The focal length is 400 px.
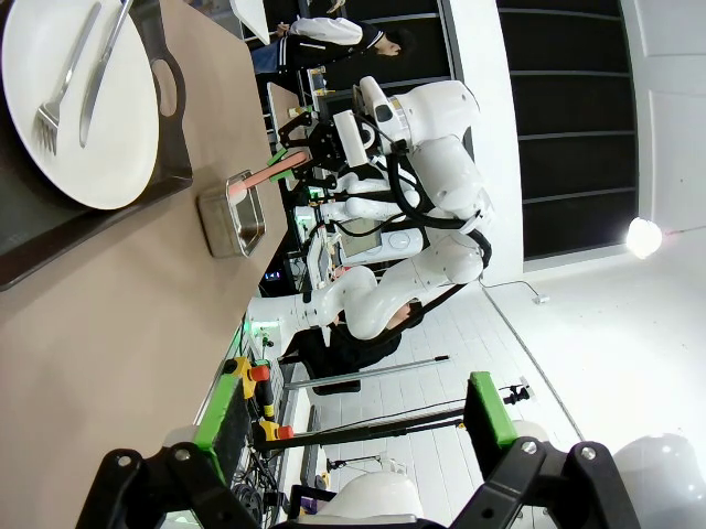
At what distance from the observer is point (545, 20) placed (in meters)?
3.933

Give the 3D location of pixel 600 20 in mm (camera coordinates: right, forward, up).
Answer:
(3317, 3829, 3337)

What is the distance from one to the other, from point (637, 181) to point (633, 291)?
178.5 centimetres

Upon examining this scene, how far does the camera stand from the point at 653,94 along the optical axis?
3.732 meters

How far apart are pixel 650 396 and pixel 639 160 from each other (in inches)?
141.06

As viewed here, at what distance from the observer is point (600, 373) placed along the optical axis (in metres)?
2.987

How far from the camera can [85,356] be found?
0.919 ft

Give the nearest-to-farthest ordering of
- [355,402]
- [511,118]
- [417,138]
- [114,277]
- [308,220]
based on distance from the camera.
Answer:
[114,277] → [417,138] → [308,220] → [355,402] → [511,118]

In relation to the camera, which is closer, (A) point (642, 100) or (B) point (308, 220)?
(B) point (308, 220)

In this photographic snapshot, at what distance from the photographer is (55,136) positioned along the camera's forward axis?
0.249 m

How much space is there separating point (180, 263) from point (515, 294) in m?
4.714

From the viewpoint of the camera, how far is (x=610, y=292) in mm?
4061

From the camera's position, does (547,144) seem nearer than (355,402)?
No

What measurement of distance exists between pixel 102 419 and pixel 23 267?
151mm

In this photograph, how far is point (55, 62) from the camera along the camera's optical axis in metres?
0.240

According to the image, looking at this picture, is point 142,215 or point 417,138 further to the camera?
point 417,138

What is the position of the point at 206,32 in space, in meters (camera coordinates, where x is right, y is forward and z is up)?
(-0.301, 0.695, 0.498)

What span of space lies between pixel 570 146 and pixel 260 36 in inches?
177.02

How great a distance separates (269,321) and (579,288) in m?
4.404

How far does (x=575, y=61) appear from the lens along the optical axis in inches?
160.51

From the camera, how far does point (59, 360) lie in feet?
0.808

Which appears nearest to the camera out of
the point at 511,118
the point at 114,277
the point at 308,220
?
the point at 114,277

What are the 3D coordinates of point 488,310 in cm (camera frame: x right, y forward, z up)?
(160.1, 449.4, -46.0)
